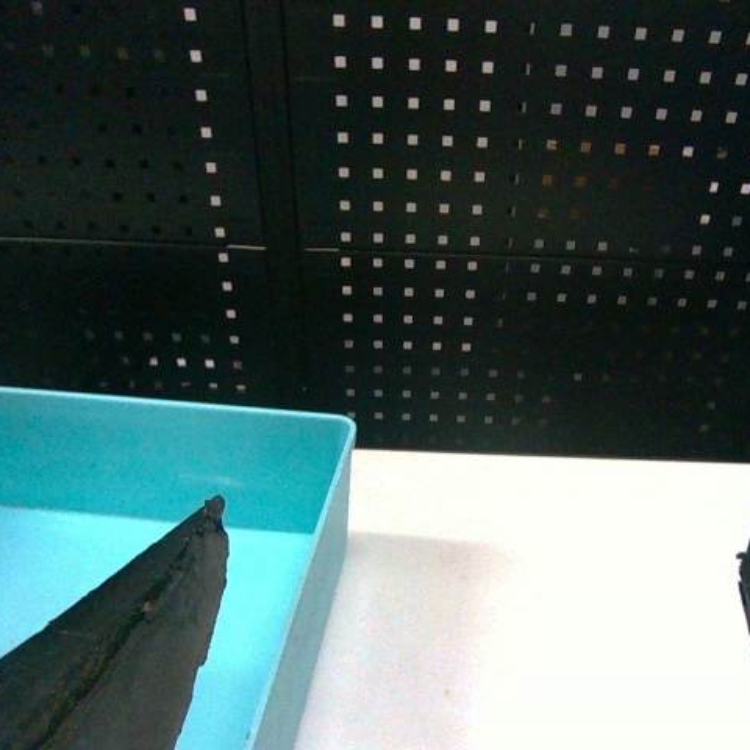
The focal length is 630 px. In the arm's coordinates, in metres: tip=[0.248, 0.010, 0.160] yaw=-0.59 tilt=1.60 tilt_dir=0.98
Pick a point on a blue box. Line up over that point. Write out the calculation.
Blue box: at (19, 553)
Where the gripper would land: below the picture
Error right in the picture ≈ -0.288 m
Error up in the picture ≈ 0.236 m
Picture right, in the arm's axes = (cos(yaw), sin(yaw)) = (cos(-0.59), sin(-0.59)) = (0.831, -0.556)
Picture up, in the arm's axes = (-sin(yaw), cos(yaw)) = (0.556, 0.831)
Move = error right · picture right + error up · picture up = -0.288 · (0.831, -0.556) + 0.236 · (0.556, 0.831) = (-0.108, 0.356) m
Target = tip + move = (0.248, 0.010) + (-0.108, 0.356) = (0.140, 0.366) m
Length of the move = √((-0.108)² + 0.356²) = 0.372 m
Already lined up (within 0.02 m)? 0.372 ≥ 0.02, so no
